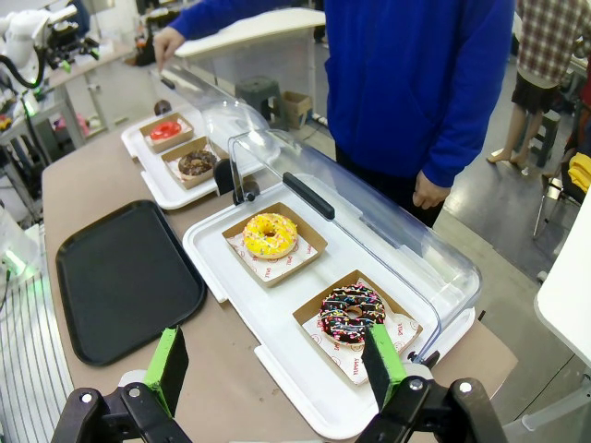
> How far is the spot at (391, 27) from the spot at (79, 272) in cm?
77.9
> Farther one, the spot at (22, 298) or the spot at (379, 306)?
spot at (22, 298)
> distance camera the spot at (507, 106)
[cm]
244.1
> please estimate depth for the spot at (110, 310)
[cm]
57.0
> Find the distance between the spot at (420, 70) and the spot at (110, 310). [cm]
70.1
